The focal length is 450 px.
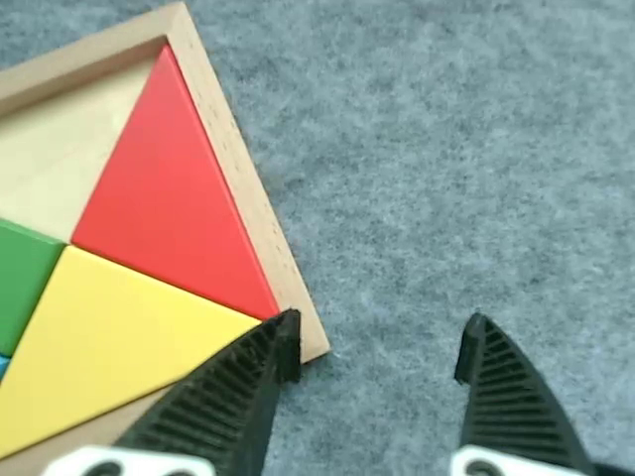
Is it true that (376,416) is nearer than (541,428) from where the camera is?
No

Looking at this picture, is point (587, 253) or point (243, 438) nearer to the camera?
point (243, 438)

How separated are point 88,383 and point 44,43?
0.116 metres

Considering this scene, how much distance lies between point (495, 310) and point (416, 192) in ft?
0.146

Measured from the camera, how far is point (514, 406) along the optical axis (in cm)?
8.8

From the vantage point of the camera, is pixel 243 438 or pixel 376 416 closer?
pixel 243 438

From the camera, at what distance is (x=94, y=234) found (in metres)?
0.136

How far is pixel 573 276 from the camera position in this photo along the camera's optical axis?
0.141m

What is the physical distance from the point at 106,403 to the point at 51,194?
67 mm

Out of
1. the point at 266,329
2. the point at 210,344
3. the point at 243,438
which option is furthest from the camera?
the point at 210,344

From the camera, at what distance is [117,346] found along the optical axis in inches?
5.01

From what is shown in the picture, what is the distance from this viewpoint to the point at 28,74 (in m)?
0.143

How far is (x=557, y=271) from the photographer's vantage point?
14.1 cm

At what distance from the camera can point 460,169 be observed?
0.147 m

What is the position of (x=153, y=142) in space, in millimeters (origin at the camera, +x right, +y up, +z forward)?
(-56, 30, 142)

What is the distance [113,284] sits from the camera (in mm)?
131

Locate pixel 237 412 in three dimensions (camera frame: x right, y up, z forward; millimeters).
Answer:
(-18, -33, 86)

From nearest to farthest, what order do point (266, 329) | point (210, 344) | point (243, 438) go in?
point (243, 438) < point (266, 329) < point (210, 344)

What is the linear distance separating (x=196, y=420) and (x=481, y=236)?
101 mm

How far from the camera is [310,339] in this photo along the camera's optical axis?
13.2 cm

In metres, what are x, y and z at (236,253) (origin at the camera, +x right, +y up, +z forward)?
(-0.028, -0.005, 0.134)

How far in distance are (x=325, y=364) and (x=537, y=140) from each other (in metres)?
0.100
